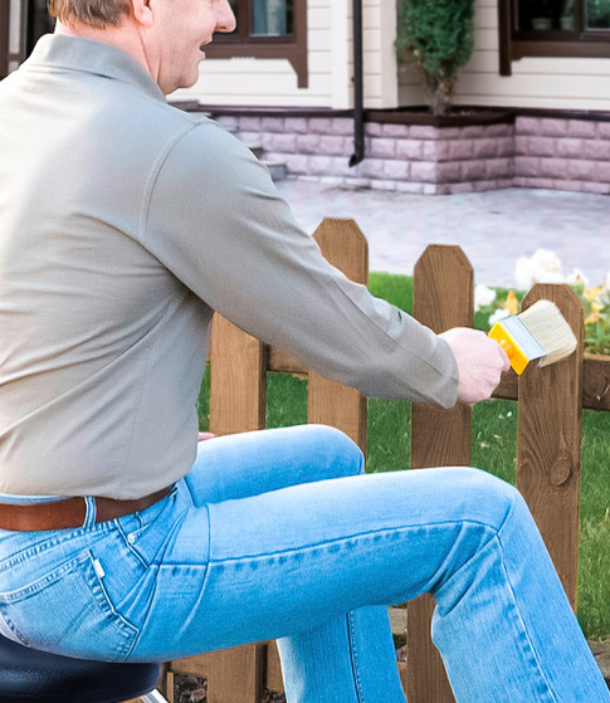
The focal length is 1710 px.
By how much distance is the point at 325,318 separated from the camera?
248 cm

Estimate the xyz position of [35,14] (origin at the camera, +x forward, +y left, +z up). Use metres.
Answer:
(21.86, 3.42, 4.28)

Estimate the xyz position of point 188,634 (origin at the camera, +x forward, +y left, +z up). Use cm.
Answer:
(251, 17, -42)

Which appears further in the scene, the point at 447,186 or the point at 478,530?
the point at 447,186

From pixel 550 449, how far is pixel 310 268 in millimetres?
862

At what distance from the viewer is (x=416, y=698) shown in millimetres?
3336

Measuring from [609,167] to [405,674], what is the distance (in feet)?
43.6

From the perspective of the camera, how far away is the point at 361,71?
55.4 feet

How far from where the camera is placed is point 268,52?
18.3m

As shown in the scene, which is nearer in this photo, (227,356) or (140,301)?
(140,301)

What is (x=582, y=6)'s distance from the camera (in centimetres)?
1718

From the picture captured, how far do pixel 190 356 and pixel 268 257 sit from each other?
20cm

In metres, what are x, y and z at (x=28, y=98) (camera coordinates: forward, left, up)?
(2.52, 0.41, 0.37)

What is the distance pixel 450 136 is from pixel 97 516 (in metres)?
14.0

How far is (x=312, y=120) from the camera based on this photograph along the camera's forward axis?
56.4 feet

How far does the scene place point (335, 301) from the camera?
8.14ft

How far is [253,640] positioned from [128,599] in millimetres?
216

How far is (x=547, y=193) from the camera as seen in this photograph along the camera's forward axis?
1633 cm

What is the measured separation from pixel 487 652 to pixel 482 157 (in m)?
14.2

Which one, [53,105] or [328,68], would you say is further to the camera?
[328,68]

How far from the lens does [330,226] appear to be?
3.33 metres

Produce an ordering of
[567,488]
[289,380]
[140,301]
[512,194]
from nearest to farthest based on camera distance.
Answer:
[140,301], [567,488], [289,380], [512,194]

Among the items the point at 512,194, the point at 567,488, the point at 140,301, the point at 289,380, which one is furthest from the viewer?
the point at 512,194
